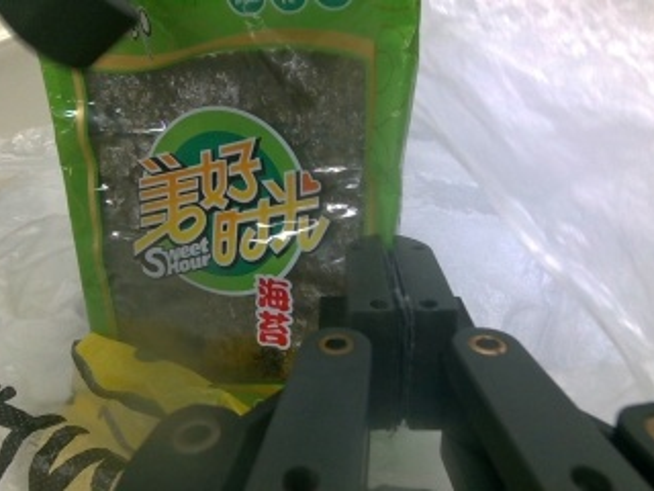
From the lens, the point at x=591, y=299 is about 15.9 centimetres away.
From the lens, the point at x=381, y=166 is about 9.8 centimetres away.
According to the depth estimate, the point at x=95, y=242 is 11.8 centimetres from the camera.
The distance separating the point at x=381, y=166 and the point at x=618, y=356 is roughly 11.3 centimetres.
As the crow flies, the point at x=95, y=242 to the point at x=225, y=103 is 5.3 centimetres.
